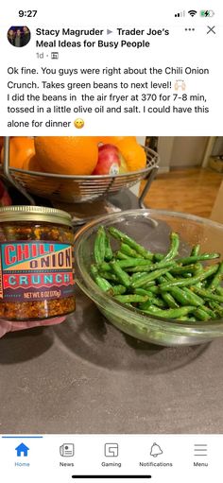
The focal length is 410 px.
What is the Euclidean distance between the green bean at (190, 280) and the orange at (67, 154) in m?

0.234

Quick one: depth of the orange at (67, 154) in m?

0.556

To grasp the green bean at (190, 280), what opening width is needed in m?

0.008

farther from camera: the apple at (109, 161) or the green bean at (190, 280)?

apple

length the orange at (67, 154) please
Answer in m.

0.085

